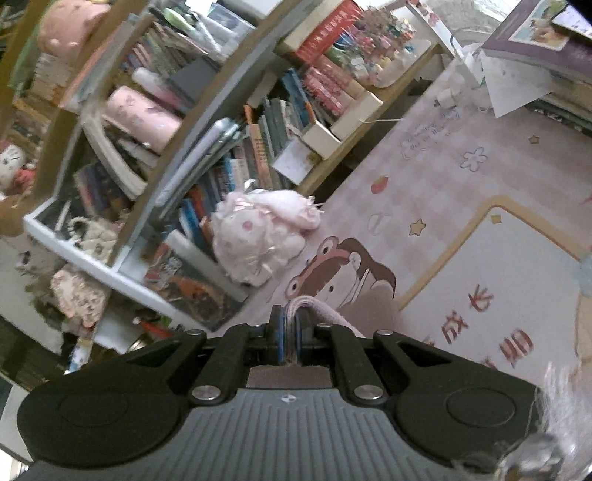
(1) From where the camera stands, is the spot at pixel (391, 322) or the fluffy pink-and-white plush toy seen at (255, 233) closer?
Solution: The spot at pixel (391, 322).
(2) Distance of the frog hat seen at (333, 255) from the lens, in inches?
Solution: Approximately 17.6 in.
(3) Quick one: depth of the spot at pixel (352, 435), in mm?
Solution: Approximately 43 mm.
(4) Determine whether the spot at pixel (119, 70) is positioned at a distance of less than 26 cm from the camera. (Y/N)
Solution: N.
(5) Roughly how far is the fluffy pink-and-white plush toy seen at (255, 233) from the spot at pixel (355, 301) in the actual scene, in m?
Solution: Approximately 0.232 m.
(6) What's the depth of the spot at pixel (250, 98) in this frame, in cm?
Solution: Approximately 56.3 cm.
